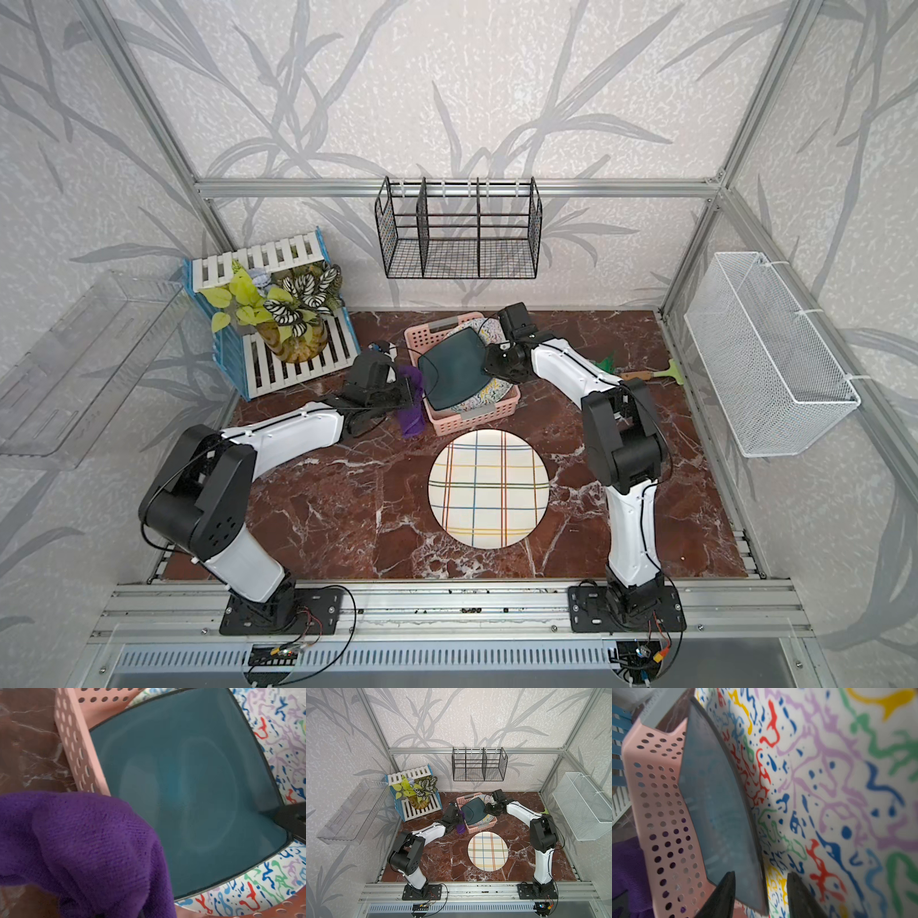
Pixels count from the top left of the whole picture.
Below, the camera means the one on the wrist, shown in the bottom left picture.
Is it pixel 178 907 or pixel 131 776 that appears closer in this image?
pixel 131 776

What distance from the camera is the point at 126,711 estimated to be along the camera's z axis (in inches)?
7.49

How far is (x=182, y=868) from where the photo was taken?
0.615ft

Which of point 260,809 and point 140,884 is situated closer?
point 140,884

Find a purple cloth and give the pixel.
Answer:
(82, 846)

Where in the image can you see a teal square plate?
(184, 789)

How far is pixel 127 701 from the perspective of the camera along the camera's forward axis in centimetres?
22.7

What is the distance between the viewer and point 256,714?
23.7 centimetres

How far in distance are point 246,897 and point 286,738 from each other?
0.549ft

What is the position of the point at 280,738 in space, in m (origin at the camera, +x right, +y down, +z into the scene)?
(0.138, -0.067, 0.240)

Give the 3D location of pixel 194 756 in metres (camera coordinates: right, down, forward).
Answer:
(0.039, -0.045, 0.202)

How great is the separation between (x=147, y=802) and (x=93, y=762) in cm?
7.6

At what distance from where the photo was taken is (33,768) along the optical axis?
6.62 inches

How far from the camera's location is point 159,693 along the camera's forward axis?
0.684 feet

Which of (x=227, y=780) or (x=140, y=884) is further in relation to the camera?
(x=227, y=780)

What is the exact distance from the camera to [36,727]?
7.07 inches

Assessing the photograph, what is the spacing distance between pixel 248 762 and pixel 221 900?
130 mm

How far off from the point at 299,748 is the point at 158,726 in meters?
0.160

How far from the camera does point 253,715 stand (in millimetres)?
237
